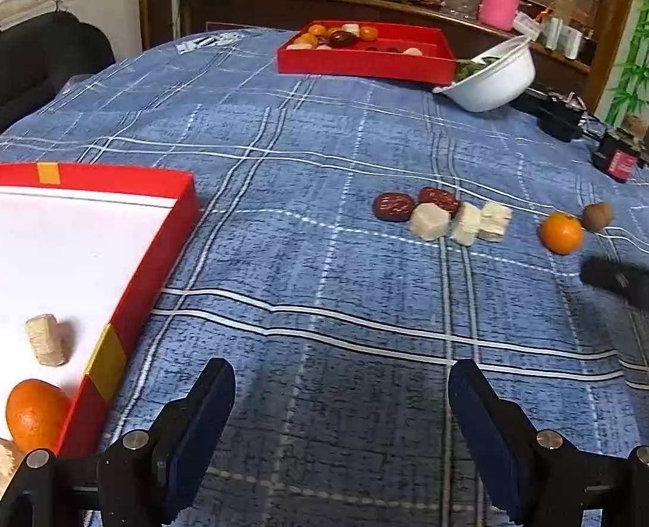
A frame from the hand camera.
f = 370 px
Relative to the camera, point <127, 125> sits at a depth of 0.315 m.
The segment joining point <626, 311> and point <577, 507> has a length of 0.228 m.
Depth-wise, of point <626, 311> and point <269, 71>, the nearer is point <626, 311>.
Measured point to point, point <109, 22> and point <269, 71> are 1.271 m apart.
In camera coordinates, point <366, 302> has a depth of 0.188 m.
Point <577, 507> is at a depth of 0.046 m.
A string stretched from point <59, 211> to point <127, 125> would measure 0.142 m.
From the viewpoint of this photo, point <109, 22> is 1.081 m away.
